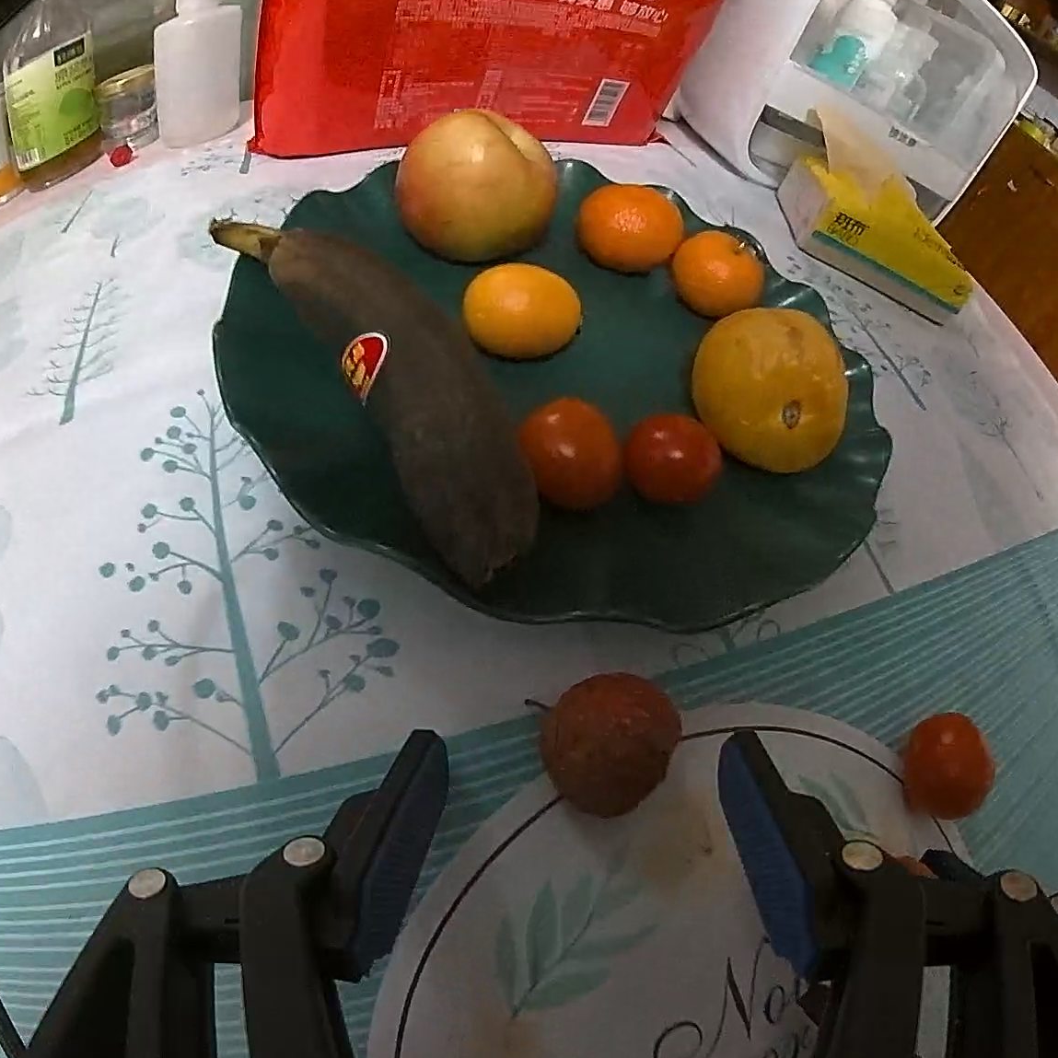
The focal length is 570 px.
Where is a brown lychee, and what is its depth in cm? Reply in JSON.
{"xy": [609, 745], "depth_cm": 11.3}
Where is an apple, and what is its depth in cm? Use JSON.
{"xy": [477, 184], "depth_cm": 15.5}
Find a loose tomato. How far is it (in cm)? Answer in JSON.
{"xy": [947, 765], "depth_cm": 13.8}
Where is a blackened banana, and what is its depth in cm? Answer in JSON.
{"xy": [414, 390], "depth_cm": 12.6}
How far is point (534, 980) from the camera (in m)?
0.110
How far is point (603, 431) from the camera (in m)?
0.146
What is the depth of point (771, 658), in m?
0.163
